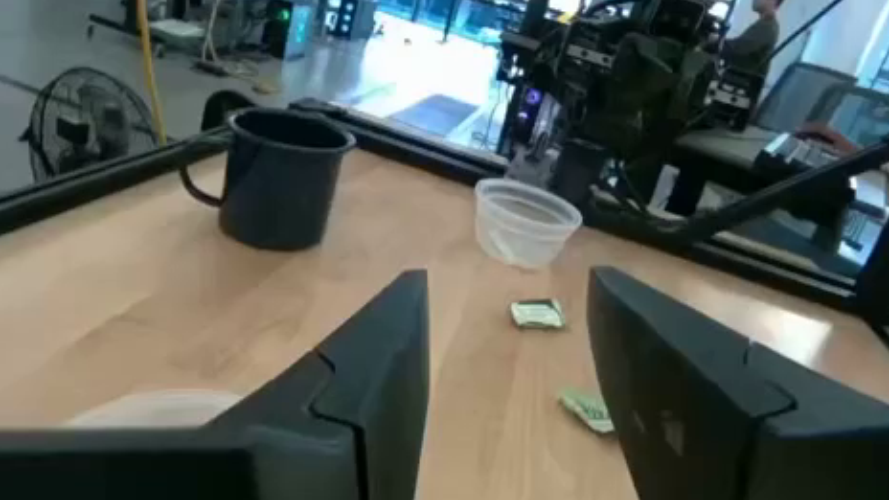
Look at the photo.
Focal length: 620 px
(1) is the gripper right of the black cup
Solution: yes
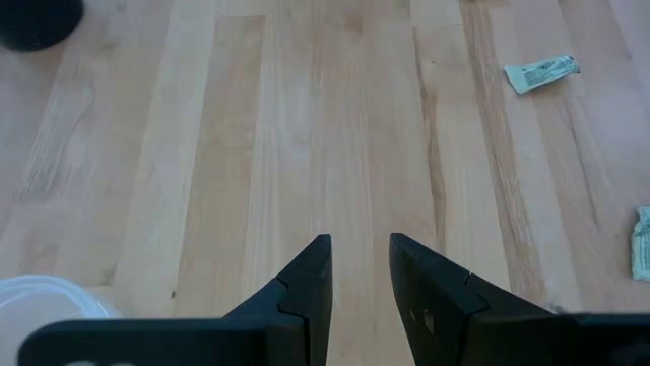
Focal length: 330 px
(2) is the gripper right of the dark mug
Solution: yes
